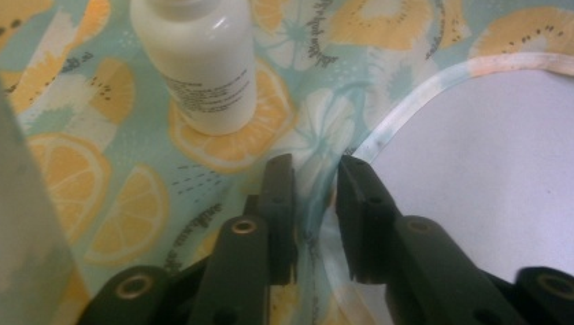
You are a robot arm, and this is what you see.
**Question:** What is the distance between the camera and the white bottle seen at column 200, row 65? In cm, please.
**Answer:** 8.0 cm.

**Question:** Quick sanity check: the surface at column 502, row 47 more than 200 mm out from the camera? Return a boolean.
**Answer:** False

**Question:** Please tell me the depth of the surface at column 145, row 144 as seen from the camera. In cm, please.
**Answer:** 9.8 cm.

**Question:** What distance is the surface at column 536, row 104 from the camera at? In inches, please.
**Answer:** 5.4 in.

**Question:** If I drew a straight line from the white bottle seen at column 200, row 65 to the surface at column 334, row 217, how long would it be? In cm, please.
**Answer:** 5.9 cm.

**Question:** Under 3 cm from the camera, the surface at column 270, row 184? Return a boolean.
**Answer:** False

